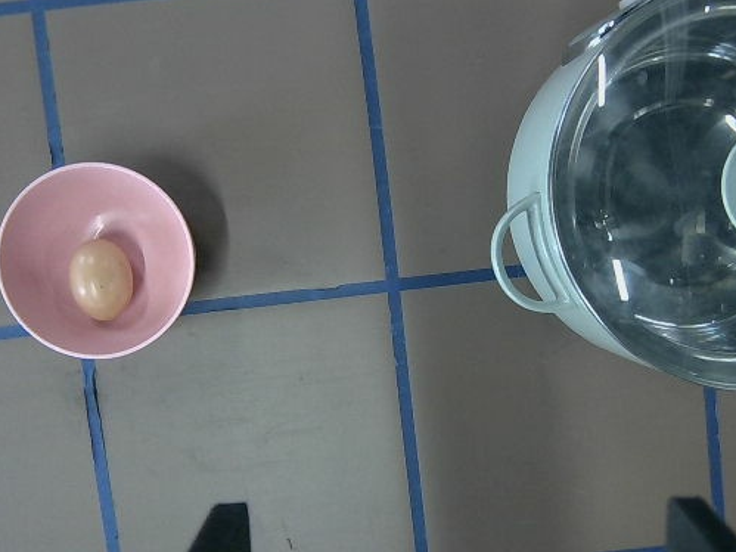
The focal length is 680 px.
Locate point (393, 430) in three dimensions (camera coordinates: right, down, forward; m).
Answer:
(0.020, 0.121, 0.535)

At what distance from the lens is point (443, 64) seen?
1.688ft

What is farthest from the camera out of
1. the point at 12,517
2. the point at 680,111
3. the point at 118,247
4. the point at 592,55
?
the point at 12,517

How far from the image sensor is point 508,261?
0.522 metres

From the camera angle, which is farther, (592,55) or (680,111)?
(680,111)

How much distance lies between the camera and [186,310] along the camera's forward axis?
0.532m

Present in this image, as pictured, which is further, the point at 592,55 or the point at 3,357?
the point at 3,357

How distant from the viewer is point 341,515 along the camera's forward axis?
21.29 inches

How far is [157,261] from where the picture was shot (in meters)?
0.525

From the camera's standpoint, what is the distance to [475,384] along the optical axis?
53.1 cm

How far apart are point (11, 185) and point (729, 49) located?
0.523m

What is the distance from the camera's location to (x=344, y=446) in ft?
1.762

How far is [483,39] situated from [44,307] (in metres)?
0.378

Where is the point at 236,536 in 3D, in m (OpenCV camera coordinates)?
(-0.026, 0.051, 0.136)

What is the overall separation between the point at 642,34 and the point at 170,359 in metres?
0.403

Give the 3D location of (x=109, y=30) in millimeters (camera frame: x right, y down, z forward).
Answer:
(-193, -184, 519)

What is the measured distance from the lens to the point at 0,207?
20.92 inches

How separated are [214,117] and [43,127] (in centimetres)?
12.9

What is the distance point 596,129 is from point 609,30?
0.276ft

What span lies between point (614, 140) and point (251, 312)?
0.297 meters

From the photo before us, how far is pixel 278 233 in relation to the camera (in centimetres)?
52.7

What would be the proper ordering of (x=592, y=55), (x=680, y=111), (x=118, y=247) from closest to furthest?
(x=592, y=55) < (x=680, y=111) < (x=118, y=247)
